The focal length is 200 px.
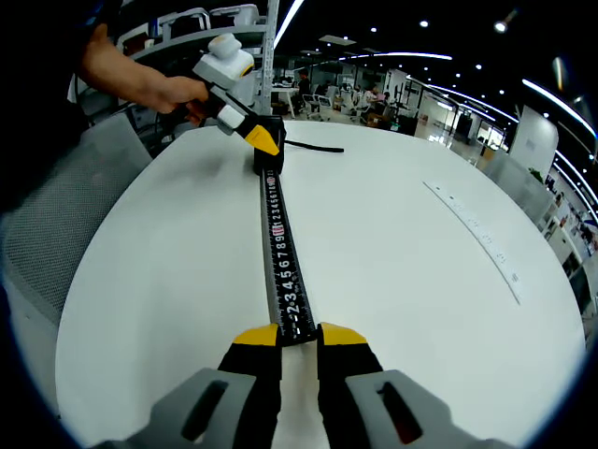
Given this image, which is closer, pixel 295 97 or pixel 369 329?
pixel 369 329

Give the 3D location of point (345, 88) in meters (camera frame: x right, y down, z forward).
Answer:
(1.195, -4.000, 4.383)

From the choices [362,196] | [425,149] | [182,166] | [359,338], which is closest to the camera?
[359,338]

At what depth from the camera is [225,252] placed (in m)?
0.180

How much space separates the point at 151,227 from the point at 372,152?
46.0 centimetres

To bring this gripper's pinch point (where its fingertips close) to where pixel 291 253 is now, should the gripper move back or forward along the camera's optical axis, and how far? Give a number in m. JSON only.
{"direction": "forward", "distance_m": 0.037}

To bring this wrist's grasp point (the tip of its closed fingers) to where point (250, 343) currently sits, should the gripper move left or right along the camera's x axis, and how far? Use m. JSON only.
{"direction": "left", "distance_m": 0.028}

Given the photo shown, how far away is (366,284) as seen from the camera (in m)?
0.166

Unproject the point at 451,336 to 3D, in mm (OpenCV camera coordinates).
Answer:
(138, 96, 124)

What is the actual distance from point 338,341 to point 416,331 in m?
0.098

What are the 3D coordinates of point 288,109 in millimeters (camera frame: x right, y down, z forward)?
(-316, -2702, 3797)

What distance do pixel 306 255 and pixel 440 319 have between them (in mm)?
147

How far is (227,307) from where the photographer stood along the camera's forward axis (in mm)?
140

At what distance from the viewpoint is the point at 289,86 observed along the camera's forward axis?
11.821 feet

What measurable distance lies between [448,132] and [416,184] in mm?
5768

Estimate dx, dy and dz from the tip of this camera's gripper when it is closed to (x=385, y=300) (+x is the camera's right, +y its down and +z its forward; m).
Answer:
(0.068, -0.002, 0.029)

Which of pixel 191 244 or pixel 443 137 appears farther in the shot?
pixel 443 137

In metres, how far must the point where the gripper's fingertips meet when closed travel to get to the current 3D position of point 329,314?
0.025

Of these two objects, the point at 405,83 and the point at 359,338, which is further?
the point at 405,83

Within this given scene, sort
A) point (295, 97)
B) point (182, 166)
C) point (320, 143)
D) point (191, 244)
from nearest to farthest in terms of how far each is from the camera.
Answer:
point (191, 244) → point (182, 166) → point (320, 143) → point (295, 97)

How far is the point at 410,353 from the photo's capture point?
0.118 m

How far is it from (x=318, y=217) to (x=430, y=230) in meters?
0.158

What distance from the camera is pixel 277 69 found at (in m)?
4.119

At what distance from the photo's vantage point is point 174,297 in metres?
0.136

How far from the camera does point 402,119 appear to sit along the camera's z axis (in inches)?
144.74

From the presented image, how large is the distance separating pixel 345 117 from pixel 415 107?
7.064ft

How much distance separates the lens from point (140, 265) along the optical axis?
152 mm
